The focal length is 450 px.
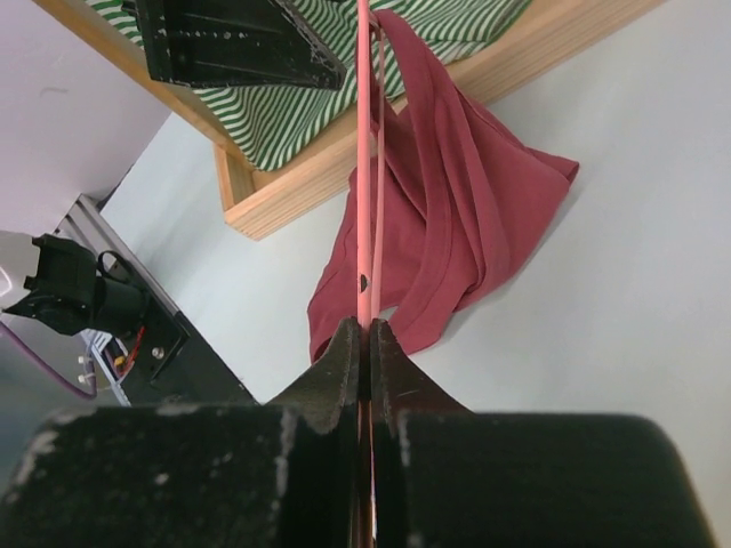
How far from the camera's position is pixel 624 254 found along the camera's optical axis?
337 mm

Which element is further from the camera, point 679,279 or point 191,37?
point 679,279

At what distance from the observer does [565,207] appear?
369 mm

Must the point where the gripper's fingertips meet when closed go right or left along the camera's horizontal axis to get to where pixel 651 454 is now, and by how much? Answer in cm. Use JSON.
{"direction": "right", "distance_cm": 2.2}

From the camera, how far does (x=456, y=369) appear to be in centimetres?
36.7

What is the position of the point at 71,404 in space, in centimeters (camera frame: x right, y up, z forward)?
(-39.1, -16.7, 57.8)

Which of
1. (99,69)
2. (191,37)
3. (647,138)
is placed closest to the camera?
(191,37)

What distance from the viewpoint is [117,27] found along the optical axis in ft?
1.234

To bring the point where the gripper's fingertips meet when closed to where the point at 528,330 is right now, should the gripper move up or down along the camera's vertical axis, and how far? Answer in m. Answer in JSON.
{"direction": "down", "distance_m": 0.025}

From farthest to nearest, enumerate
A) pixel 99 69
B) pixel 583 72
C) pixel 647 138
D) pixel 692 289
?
pixel 99 69 → pixel 583 72 → pixel 647 138 → pixel 692 289

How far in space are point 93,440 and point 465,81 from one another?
434 millimetres

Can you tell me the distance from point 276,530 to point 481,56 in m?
0.435

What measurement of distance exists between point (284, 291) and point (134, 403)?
235 millimetres

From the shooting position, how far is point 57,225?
2.435 feet

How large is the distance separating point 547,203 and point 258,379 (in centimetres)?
32.0

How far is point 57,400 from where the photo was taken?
23.36 inches

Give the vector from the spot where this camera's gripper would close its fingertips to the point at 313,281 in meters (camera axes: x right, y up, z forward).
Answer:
(-0.058, 0.012, 0.314)

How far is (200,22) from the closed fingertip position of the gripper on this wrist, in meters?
0.150

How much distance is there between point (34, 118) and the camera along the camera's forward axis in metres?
0.646

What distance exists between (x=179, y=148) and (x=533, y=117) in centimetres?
50.5

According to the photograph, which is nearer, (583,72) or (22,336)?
(583,72)

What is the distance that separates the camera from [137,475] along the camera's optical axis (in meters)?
0.032

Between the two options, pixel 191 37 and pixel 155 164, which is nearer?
pixel 191 37

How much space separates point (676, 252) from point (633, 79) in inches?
6.42

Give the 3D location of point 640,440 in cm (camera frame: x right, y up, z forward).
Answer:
(2.0, -1.2, 3.3)

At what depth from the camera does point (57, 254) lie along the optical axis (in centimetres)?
45.7

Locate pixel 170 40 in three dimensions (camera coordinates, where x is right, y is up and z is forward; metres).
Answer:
(-0.084, 0.100, 0.186)
